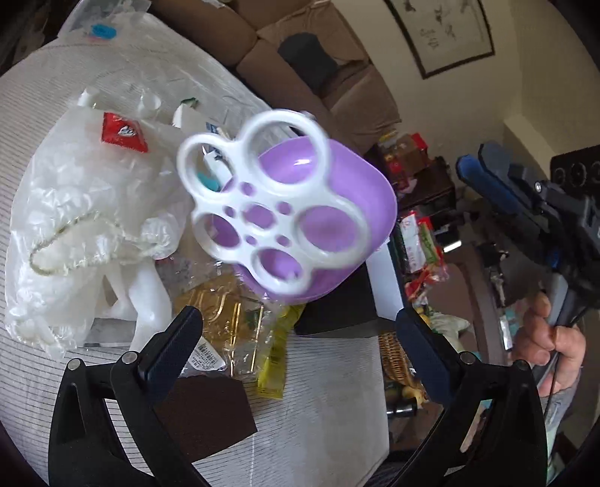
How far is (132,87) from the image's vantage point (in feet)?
0.626

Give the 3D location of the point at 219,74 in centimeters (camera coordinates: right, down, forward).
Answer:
(-16.2, -34.6, 36.6)

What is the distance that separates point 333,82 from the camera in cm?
126.5

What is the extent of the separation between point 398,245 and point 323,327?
1.450 feet

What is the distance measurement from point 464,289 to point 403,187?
1222mm

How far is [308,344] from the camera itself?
0.315 meters

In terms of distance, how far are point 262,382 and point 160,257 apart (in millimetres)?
172

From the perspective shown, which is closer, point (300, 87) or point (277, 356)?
point (277, 356)

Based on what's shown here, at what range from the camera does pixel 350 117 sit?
143.9 cm

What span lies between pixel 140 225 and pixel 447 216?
11.135 feet

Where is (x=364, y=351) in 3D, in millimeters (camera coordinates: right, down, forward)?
(148, 245, 462)

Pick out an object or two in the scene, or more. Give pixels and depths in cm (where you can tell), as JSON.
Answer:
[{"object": "cloth-covered table", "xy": [326, 411], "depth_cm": 28.1}, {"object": "white perforated lid", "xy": [284, 213]}]

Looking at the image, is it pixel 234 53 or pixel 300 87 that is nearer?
pixel 234 53

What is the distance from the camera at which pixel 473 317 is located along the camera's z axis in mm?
1537

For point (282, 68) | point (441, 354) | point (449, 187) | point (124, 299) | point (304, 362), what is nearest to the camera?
point (441, 354)

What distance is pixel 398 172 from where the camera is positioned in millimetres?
2060

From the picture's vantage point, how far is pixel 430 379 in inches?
2.56

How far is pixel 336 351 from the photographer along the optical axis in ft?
1.219
